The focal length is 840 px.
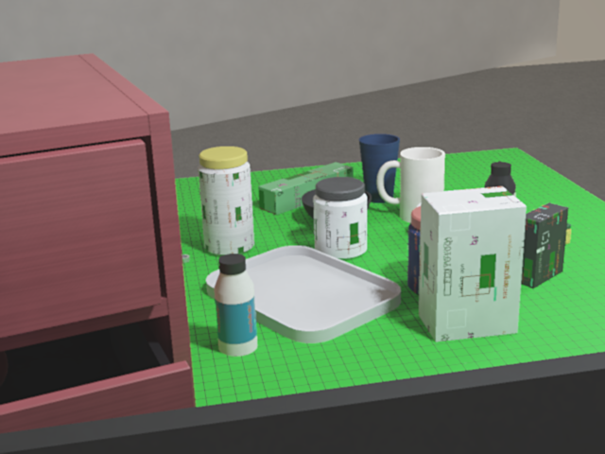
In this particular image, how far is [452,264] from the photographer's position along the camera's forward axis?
921 millimetres

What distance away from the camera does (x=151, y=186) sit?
67.6 cm

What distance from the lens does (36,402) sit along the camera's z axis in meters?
0.588

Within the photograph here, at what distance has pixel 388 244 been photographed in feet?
4.020

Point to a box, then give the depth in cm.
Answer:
(471, 263), 92.4 cm

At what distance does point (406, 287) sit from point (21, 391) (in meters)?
0.492

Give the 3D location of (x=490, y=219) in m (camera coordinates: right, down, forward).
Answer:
(0.203, -0.008, 0.909)

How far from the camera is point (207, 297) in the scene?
1082 millimetres

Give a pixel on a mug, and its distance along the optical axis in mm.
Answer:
(414, 178), 1273 mm

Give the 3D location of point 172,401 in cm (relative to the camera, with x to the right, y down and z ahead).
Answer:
(-9.7, 13.1, 62.8)

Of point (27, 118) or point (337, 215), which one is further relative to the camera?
point (337, 215)

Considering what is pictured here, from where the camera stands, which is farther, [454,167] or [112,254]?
[454,167]

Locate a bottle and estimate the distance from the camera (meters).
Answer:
[234, 306], 0.917 meters

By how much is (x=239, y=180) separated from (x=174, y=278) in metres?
0.484

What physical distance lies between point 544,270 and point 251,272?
38.6cm

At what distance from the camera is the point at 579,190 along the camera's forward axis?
141.6 cm

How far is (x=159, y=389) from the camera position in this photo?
2.035 feet

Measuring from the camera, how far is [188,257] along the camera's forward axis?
1188 millimetres

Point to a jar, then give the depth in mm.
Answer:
(226, 200), 1166 mm

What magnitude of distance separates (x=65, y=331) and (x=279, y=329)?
355 millimetres
